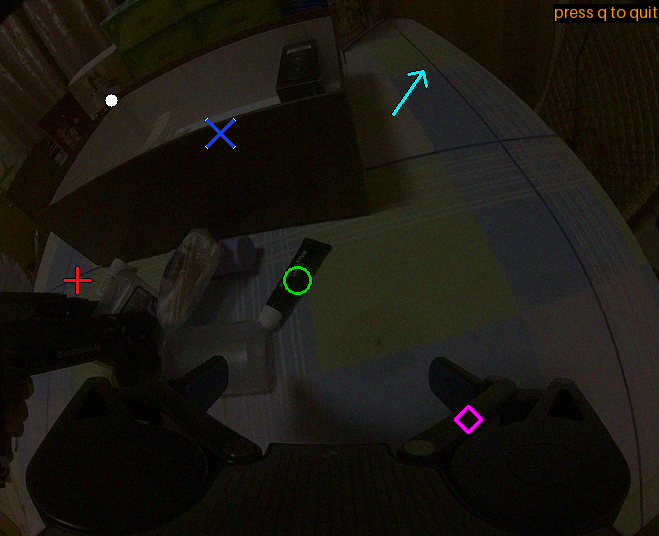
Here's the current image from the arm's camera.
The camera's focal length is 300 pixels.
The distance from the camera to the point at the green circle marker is 0.23 meters.
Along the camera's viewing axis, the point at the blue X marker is 0.17 meters out.
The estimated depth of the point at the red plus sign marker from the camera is 0.32 meters.
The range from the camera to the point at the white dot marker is 0.31 meters.
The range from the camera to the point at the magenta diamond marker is 0.07 meters.
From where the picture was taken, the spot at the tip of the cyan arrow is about 0.34 meters away.
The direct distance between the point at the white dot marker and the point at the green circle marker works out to 0.41 meters.
